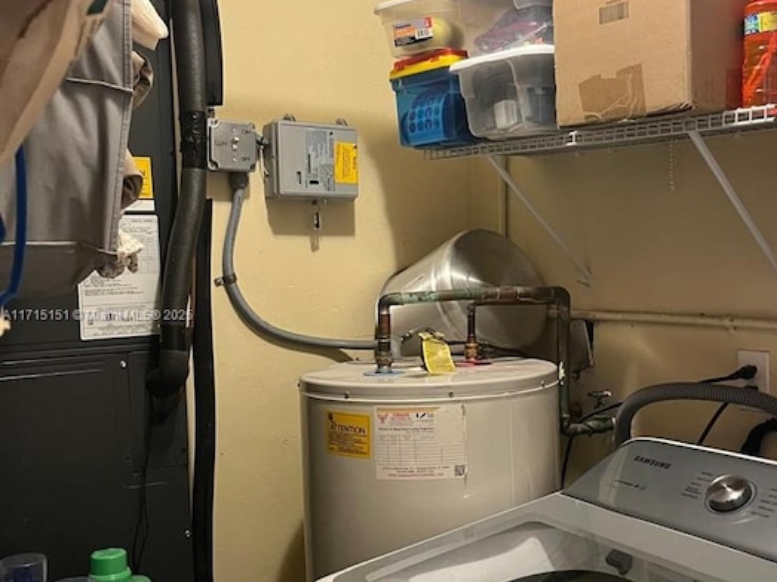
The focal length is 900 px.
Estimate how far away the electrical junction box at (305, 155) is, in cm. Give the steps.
Edge pixels: (262, 160), (359, 160)
Real size ≈ 22.6 cm
Size in the image = 359 − 262 = 97 px
Depth = focal length × real size / size in the image = 900 × 22.6 / 97 = 209.7 cm
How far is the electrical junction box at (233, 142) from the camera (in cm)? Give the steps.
Edge pixels: (233, 121), (233, 174)
Real size ≈ 11.8 cm
Size in the image = 174 − 121 = 53 px
Depth = focal length × real size / size in the image = 900 × 11.8 / 53 = 200.4 cm
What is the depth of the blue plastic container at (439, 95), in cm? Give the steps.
Edge pixels: (428, 56), (442, 148)
Real size ≈ 20.1 cm
Size in the image = √((442 − 428)² + (148 − 56)²) = 93 px
Depth = focal length × real size / size in the image = 900 × 20.1 / 93 = 194.5 cm
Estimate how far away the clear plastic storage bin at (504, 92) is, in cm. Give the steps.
Edge pixels: (451, 71), (554, 71)
Real size ≈ 20.0 cm
Size in the image = 554 − 451 = 103 px
Depth = focal length × real size / size in the image = 900 × 20.0 / 103 = 174.8 cm
